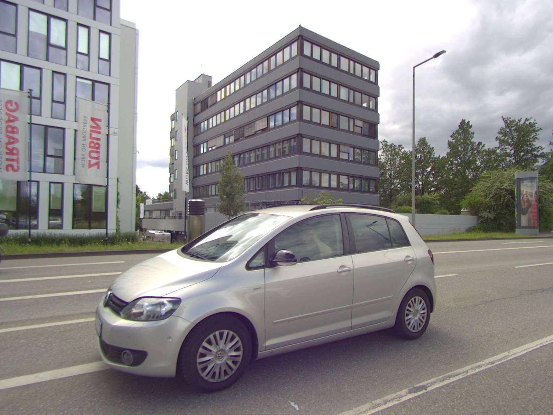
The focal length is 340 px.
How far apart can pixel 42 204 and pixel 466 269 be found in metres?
23.5

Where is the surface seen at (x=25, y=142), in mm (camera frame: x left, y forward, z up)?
(11847, 15726, 2944)

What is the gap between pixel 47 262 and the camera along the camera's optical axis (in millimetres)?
8414

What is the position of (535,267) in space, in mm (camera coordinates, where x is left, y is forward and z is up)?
(-7568, 10176, -1692)

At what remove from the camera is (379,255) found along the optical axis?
392 centimetres

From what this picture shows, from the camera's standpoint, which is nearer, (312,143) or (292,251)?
(292,251)

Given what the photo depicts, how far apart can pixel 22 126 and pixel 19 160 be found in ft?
5.17

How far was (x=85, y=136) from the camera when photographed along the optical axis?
16876mm

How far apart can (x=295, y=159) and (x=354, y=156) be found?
389 inches

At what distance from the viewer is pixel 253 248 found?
3.22 metres

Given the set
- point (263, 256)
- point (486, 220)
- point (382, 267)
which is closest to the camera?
point (263, 256)

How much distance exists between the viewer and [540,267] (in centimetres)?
1016

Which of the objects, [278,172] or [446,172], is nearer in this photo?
[278,172]

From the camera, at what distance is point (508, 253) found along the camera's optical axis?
13.6m

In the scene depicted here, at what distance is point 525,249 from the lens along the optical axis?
15.1 metres

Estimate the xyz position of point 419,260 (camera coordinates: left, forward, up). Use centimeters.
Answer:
(-180, 435, -65)

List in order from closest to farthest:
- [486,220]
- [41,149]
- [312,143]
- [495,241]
[495,241] < [41,149] < [486,220] < [312,143]

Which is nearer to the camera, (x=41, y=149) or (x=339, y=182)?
(x=41, y=149)

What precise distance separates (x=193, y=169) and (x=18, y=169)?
41.9 m

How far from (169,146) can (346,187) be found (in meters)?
39.4

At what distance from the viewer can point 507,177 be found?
1250 inches

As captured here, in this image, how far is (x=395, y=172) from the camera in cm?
6640

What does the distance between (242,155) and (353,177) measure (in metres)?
14.3
